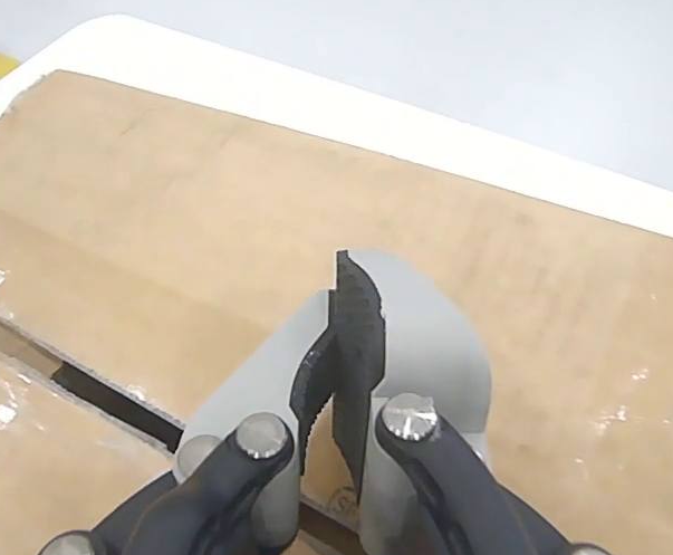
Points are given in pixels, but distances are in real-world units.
> Could you work out the distance between pixel x=373, y=80 and pixel x=226, y=9?
0.65 meters
> What is the distance between the camera and pixel x=641, y=60?
1.38 meters
> Of the two, pixel x=226, y=9 and pixel x=547, y=29, which is closest to the camera?
Pixel x=547, y=29
